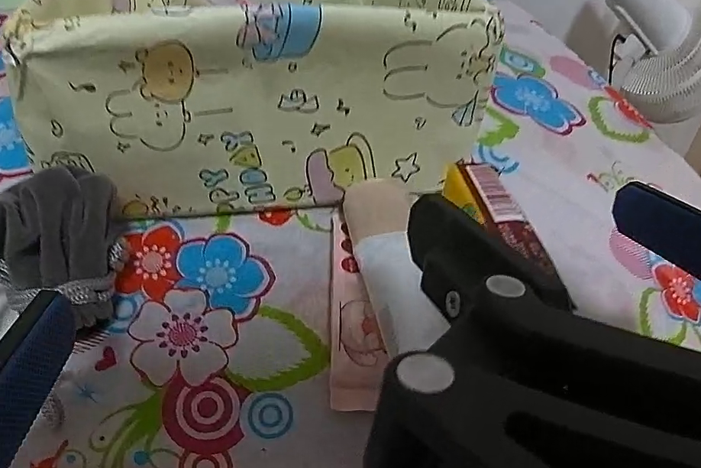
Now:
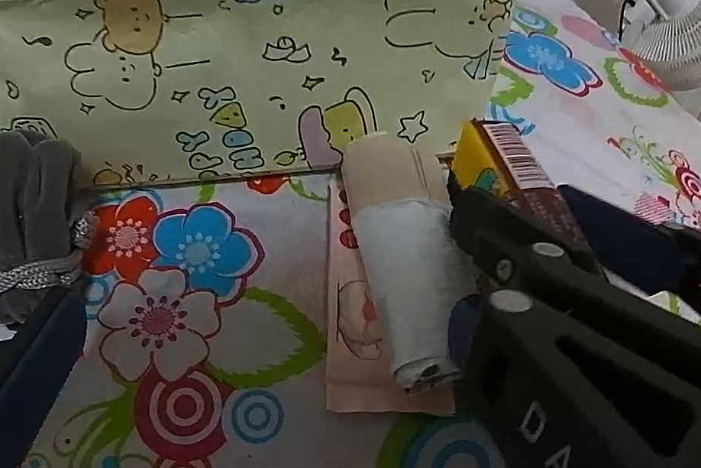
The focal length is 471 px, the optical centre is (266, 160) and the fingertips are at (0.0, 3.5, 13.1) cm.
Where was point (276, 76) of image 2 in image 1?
[288, 123]
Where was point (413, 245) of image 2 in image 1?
[405, 270]
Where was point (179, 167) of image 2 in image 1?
[200, 200]
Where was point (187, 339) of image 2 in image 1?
[209, 349]
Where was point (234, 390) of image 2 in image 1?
[250, 393]
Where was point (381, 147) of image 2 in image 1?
[378, 186]
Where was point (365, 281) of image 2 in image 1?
[364, 300]
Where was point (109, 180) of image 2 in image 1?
[137, 211]
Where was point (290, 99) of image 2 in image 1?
[300, 143]
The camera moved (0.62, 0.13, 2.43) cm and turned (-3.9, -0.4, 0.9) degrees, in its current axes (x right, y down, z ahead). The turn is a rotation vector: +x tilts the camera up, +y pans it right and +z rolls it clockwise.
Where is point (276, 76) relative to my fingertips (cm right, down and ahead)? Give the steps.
Same point in image 1: (288, 123)
Lens distortion: small
Without the rotation = (288, 123) rotated by (3.9, 0.4, -0.9) degrees = (291, 90)
Shift in x = 291 - 276 = 15 px
Pixels from centre = 291 - 266 = 25 px
Depth = (focal length * move right - pixels from centre * move ahead) / shift = (471 * 0.62 - 25 * 2.43) / 15 = (292.02 - 60.75) / 15 = 231.27 / 15 = 15.4 cm
Right of the camera = (x - centre x) * depth / focal length = (276 - 266) * 15.4 / 471 = 0.3 cm
Down from the camera = (y - centre y) * depth / focal length = (76 - 160) * 15.4 / 471 = -2.7 cm
Offset = (right, down, depth) - fingertips = (0.3, -2.7, 15.4) - (0.0, 3.5, 13.1) = (0.3, -6.2, 2.3) cm
Would the fingertips close on that exact spot? no
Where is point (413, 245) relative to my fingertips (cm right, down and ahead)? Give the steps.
Same point in image 1: (405, 270)
Lens distortion: too large to triangulate
Depth by eye: about 13.5 cm
Right of the camera: about 4.4 cm
Down from the camera: about 2.6 cm
Offset = (right, down, depth) - fingertips = (4.4, 2.6, 13.5) - (0.0, 3.5, 13.1) = (4.4, -0.9, 0.4) cm
Would the fingertips close on that exact spot? maybe
